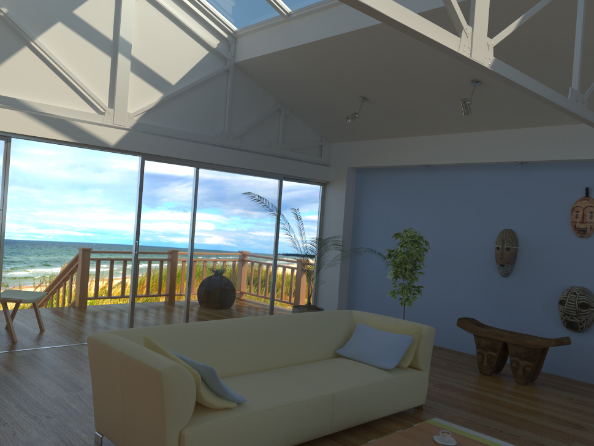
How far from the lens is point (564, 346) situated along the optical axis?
5.60 meters

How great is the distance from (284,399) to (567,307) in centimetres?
357

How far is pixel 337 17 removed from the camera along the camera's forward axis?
5383 millimetres

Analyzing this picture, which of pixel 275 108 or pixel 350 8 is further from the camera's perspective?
pixel 275 108

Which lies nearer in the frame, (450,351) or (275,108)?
(450,351)

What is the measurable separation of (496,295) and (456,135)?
1.89m

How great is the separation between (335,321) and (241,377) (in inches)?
46.0

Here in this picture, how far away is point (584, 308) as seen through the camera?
535 cm

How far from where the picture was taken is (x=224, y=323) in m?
3.77

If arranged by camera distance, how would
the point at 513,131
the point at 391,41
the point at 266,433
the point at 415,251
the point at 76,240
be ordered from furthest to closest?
the point at 76,240
the point at 513,131
the point at 415,251
the point at 391,41
the point at 266,433

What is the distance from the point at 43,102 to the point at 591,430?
540 centimetres

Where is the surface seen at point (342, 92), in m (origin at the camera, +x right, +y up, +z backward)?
(0.53, 1.53, -6.37)

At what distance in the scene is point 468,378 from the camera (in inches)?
206

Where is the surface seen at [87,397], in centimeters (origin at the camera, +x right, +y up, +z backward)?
(-152, -127, -393)

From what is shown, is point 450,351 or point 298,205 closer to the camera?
point 450,351

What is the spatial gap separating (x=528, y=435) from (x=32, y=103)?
4964 mm

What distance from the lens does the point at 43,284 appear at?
448 inches

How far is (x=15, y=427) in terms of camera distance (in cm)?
331

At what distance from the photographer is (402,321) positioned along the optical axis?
4.38 m

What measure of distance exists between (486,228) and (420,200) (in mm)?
954

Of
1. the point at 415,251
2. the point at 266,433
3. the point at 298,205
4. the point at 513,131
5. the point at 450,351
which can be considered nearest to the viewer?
the point at 266,433

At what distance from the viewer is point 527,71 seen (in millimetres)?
4939

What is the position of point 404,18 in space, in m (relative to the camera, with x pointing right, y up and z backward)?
(0.46, 0.87, -2.32)
